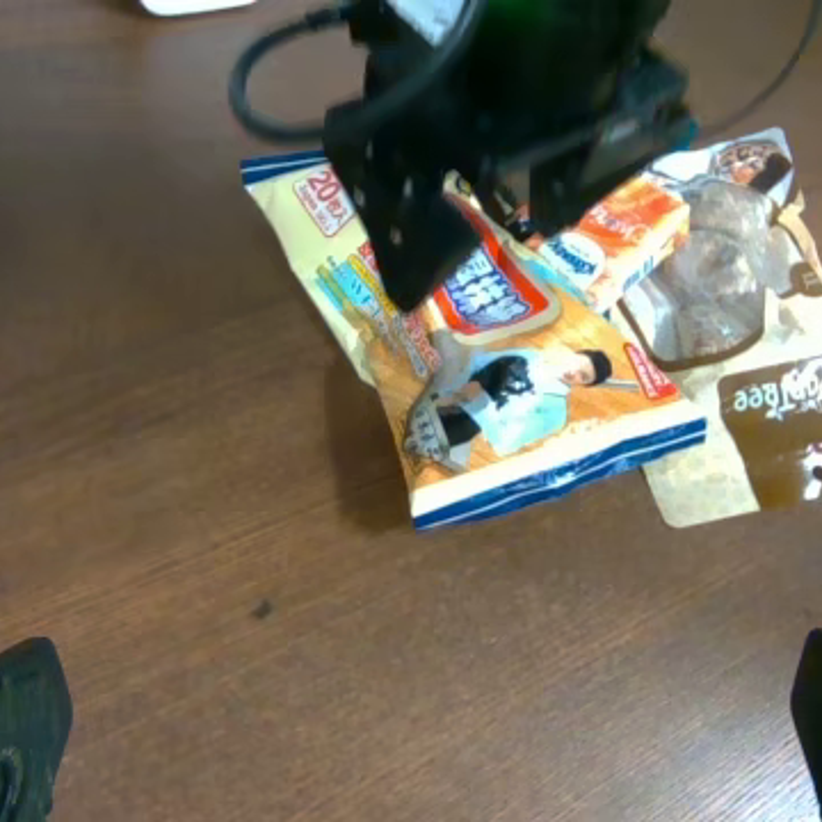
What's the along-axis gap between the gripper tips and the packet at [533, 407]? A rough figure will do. 210 millimetres
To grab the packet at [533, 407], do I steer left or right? right
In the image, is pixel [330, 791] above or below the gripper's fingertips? below
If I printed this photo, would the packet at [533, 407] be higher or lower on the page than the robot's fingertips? higher
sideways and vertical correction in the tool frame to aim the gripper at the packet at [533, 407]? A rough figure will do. 41 millimetres to the right, 63 millimetres down
